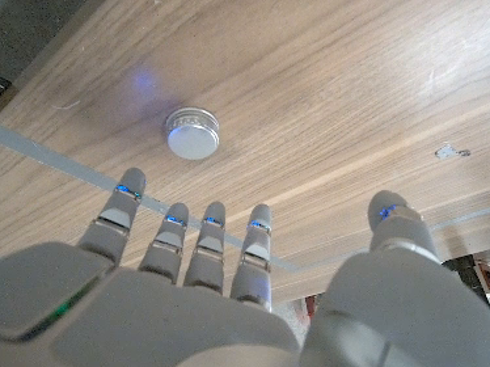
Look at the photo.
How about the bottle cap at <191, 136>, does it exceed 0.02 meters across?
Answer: yes
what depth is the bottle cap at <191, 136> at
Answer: roughly 202 millimeters
